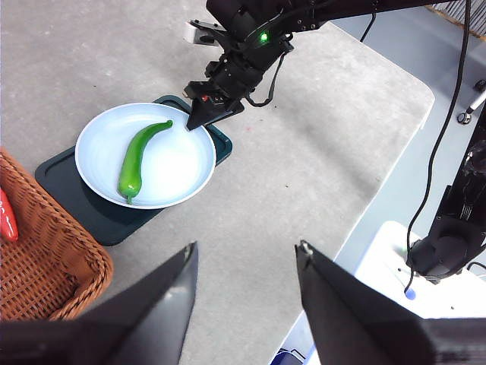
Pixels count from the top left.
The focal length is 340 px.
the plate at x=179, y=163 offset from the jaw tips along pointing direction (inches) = 16.1
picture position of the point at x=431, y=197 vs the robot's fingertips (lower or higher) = higher
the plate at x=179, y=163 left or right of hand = left
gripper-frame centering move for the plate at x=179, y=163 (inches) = left 4.3, then down 3.6
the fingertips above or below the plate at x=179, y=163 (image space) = below
